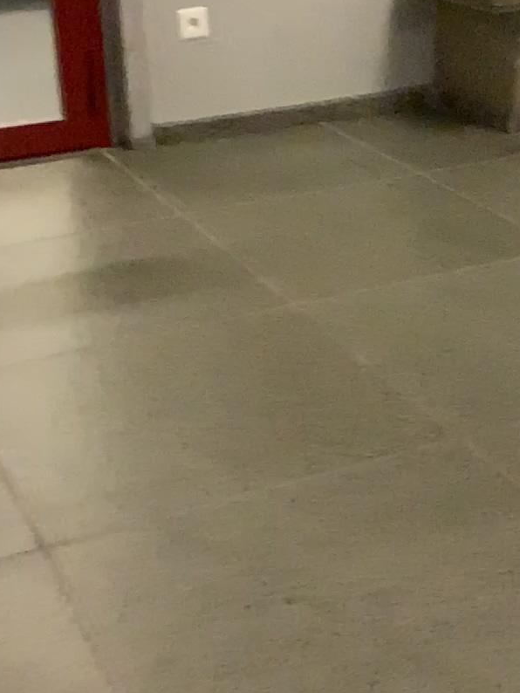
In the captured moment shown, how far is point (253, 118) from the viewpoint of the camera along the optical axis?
4211 millimetres

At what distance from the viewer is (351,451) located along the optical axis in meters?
2.34

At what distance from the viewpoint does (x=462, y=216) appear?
345 cm

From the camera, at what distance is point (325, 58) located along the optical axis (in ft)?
13.9

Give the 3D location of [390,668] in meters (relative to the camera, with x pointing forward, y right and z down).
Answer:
(1.81, 0.17, 0.41)

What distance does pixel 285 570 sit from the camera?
2.03 m

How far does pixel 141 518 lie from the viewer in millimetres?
2178

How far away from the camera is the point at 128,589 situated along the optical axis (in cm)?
200

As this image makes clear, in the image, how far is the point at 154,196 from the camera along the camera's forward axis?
12.1 feet

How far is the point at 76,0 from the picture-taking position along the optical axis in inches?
151
